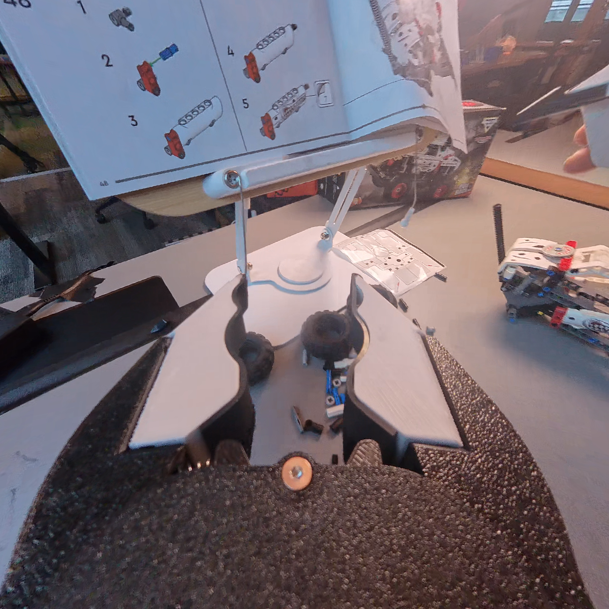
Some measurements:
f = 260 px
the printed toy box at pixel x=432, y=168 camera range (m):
0.47
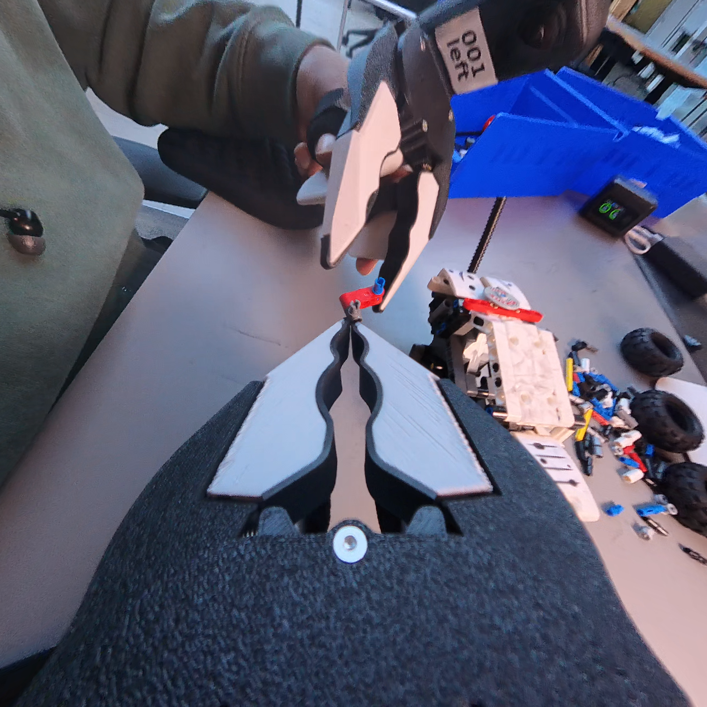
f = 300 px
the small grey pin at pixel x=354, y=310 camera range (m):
0.15
